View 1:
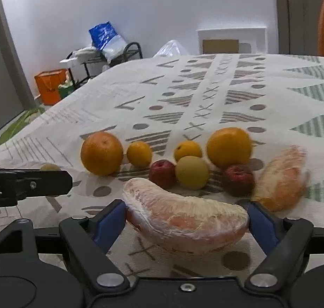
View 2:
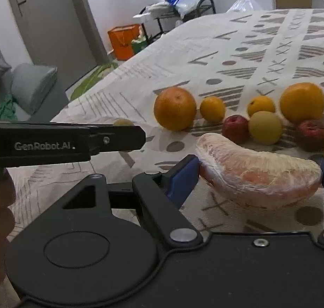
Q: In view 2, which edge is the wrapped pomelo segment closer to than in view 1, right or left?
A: right
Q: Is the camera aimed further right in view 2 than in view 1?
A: no
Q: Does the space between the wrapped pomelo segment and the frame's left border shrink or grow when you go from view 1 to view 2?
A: grow
